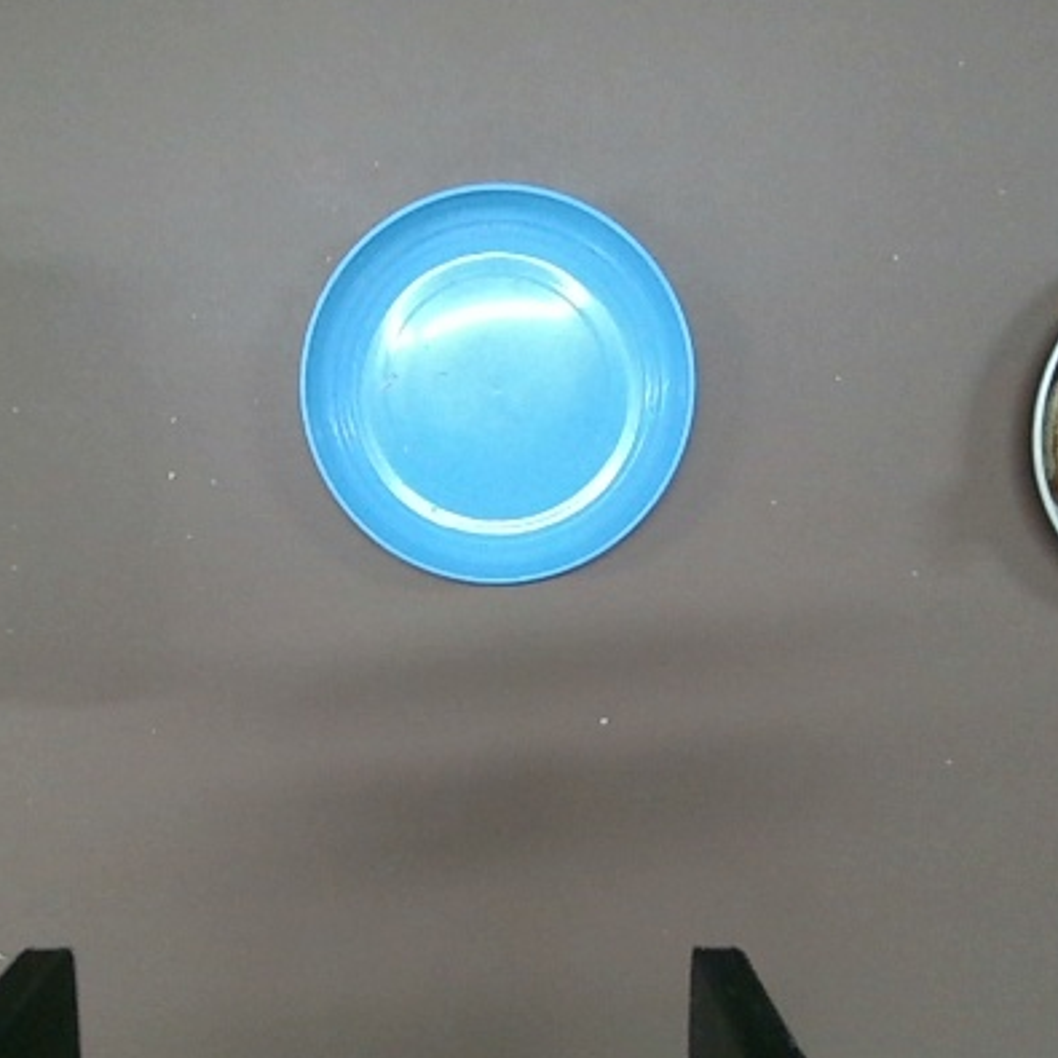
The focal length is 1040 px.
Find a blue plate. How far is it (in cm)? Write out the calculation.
Pixel: (494, 357)
Edges: (496, 186), (496, 582)
Span in pixels = 582 - 186 = 396 px
True span: about 20.0 cm
Depth = focal length * true span / span in pixels = 1040 * 20.0 / 396 = 52.5 cm
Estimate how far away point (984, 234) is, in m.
0.530
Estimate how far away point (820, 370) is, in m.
0.543
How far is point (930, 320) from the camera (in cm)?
53.8
